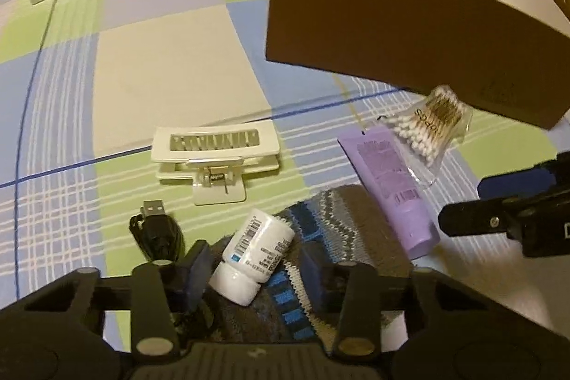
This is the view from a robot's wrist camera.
For someone standing in front of the camera and facing it, is the purple tube to their right or left?
a) right
b) left
-> b)
To get the purple tube out of the picture by the longest sideways route, do I slide it left or right?
a) right
b) left
-> b)
